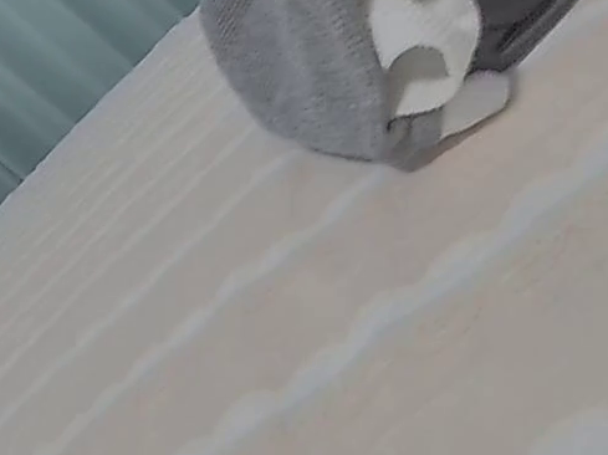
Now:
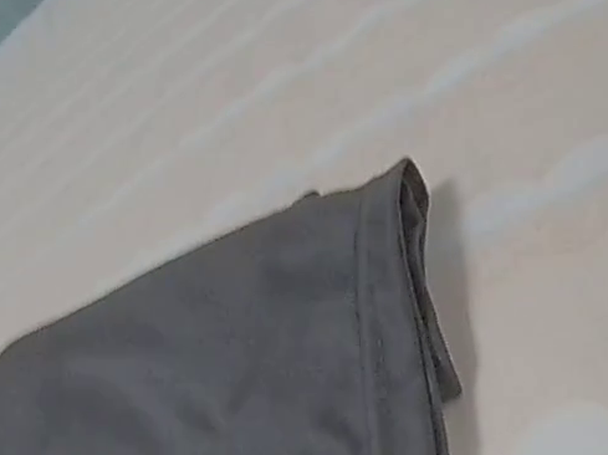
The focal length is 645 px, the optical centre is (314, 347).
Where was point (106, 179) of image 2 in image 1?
out of view
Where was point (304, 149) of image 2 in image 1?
out of view
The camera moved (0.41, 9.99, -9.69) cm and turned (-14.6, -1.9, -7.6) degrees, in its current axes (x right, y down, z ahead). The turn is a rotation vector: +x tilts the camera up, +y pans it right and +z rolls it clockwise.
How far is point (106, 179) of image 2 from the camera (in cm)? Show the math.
In image 1: out of view, so can't triangulate
Depth by eye ~ 38.4 cm
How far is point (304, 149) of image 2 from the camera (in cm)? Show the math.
In image 1: out of view, so can't triangulate
Depth by eye ~ 25.9 cm
